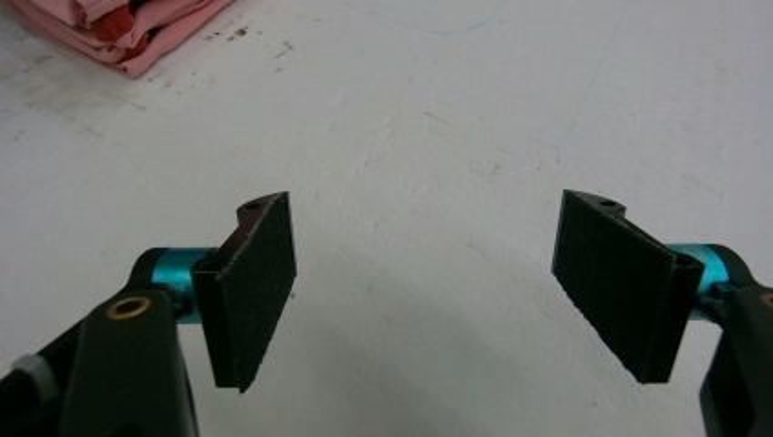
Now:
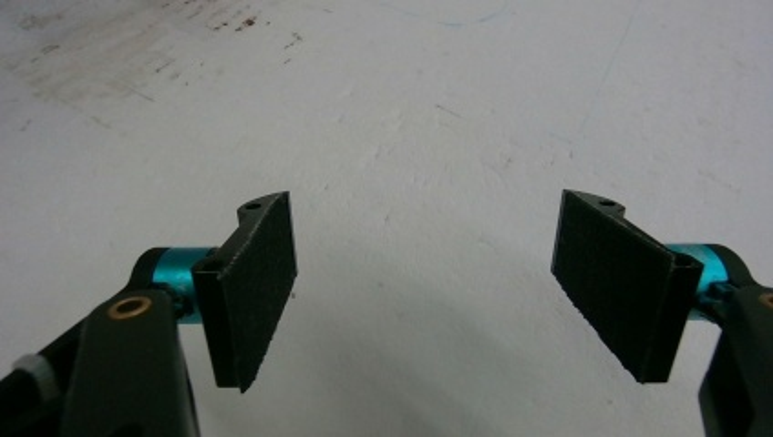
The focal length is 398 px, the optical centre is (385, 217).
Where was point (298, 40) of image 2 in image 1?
[289, 50]
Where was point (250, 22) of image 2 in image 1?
[242, 32]
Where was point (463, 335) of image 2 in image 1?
[451, 340]
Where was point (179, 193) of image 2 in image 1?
[171, 202]
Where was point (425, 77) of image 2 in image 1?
[415, 85]
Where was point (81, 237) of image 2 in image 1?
[73, 246]
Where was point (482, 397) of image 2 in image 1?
[469, 401]
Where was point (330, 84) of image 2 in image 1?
[321, 93]
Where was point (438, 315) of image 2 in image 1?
[426, 320]
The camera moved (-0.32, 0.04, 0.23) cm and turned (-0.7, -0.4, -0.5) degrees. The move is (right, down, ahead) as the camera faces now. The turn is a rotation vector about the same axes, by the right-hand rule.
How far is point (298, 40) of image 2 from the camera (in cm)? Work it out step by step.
In image 1: (289, 50)
Lens distortion: small
Corrected for the turn = (289, 50) rotated by (0.7, 0.4, 0.5) degrees = (293, 44)
Parallax in x = 293 - 298 = -5 px, too small to triangulate
Estimated depth ~ 22.1 cm
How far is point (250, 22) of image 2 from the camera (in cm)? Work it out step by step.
In image 1: (242, 32)
Lens distortion: small
Corrected for the turn = (242, 32) rotated by (0.7, 0.4, 0.5) degrees = (246, 25)
Parallax in x = 246 - 250 = -4 px, too small to triangulate
Estimated depth ~ 22.9 cm
